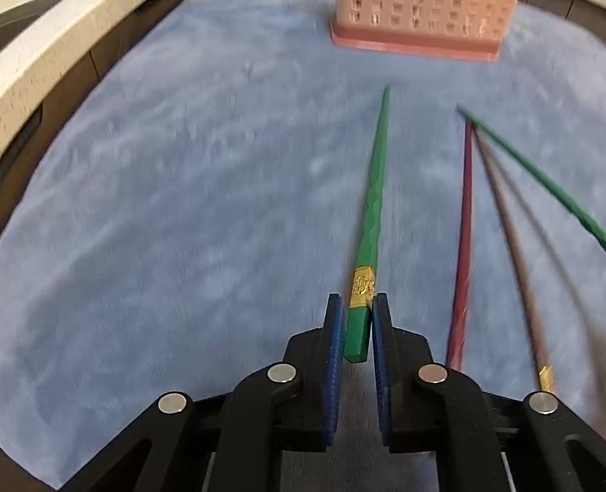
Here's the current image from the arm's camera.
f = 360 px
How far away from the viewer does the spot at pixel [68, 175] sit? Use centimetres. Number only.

23.0

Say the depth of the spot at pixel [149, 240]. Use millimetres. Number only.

203

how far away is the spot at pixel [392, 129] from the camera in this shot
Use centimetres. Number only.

24.8

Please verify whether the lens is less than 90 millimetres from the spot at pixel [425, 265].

No

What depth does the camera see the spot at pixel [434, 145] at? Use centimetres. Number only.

24.1

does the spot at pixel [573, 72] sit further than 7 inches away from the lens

Yes

